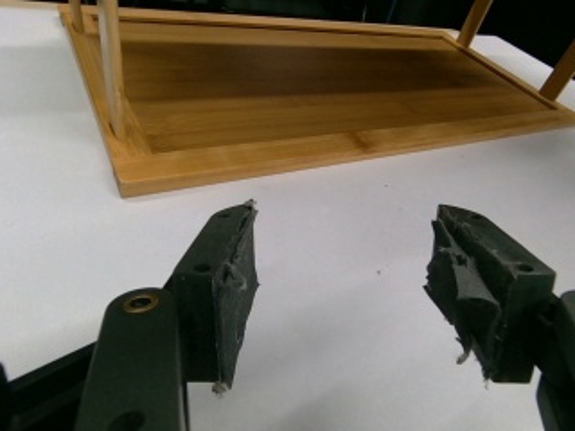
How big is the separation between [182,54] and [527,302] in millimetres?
308

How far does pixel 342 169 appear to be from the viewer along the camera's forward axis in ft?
0.83

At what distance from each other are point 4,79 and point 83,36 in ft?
0.23

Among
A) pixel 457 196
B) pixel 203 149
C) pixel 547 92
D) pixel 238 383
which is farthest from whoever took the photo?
pixel 547 92

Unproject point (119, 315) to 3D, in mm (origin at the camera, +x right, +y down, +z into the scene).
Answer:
(-28, 17, 66)

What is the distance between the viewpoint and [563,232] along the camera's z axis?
255 millimetres

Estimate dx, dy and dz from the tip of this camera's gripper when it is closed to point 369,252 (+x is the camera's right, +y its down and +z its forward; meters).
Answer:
(0.026, 0.012, 0.091)

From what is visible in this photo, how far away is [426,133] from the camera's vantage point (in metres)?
0.30

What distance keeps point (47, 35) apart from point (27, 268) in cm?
22.1

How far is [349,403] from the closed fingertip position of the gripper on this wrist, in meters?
0.07

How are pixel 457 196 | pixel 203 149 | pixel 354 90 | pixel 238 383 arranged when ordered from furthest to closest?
pixel 354 90, pixel 457 196, pixel 203 149, pixel 238 383

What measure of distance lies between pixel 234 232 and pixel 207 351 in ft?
0.08

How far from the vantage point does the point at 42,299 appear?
0.498ft

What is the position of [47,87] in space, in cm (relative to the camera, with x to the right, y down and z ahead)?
(-14.9, -8.0, 25.2)

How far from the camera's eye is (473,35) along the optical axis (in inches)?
19.22

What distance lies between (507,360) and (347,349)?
92mm

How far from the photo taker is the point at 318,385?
0.15 metres

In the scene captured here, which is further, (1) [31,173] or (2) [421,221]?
(2) [421,221]

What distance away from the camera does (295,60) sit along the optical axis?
35.4 centimetres

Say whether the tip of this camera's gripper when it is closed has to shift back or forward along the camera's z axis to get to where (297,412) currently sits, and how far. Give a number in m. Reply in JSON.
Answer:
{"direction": "forward", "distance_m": 0.026}

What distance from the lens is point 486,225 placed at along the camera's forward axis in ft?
0.29

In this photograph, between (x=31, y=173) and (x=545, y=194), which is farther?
(x=545, y=194)

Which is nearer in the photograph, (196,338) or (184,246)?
(196,338)

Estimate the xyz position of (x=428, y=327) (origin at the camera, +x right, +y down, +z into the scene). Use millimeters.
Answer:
(65, 52, 176)

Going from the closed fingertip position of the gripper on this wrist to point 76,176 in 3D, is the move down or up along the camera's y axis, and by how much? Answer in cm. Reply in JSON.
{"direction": "up", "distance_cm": 2.7}

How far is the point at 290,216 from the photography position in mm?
212

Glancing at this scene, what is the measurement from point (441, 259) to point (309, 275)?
0.10 m
